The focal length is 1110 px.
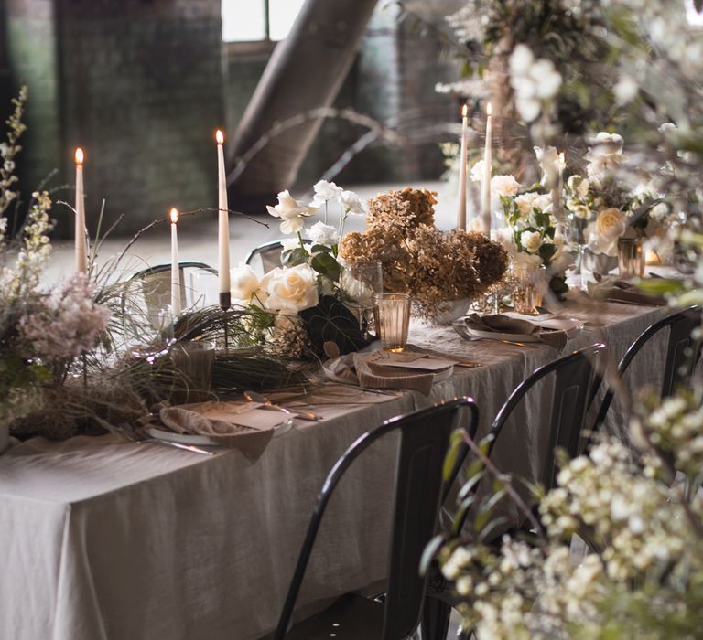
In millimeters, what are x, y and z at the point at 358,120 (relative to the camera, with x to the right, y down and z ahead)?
(7, -193, 1070)

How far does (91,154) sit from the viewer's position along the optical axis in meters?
9.24

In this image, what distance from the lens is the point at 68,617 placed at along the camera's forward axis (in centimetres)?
168

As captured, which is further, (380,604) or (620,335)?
(620,335)

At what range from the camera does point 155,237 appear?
32.5 feet

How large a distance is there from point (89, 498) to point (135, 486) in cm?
10

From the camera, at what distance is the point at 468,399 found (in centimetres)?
190

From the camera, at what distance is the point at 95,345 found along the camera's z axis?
206 centimetres

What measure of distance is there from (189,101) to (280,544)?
27.9 feet

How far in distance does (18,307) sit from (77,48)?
7547mm

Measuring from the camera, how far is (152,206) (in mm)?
10000

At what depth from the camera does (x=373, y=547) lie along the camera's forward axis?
2.25 metres

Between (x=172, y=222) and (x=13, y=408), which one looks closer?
(x=13, y=408)

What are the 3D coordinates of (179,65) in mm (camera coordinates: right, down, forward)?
(-1543, -2292, 9953)

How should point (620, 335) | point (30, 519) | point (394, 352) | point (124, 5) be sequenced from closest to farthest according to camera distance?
point (30, 519), point (394, 352), point (620, 335), point (124, 5)

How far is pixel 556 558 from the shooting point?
925 mm

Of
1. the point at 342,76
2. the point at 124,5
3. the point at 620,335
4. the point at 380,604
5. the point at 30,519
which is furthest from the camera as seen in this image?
the point at 342,76

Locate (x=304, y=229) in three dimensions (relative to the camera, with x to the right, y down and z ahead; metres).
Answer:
(-0.12, -0.23, 2.86)

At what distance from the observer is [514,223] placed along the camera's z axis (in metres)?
3.46

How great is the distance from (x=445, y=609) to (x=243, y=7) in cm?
1098

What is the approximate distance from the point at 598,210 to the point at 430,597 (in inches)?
74.9

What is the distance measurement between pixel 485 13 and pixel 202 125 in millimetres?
5202

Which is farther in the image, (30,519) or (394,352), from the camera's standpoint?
(394,352)
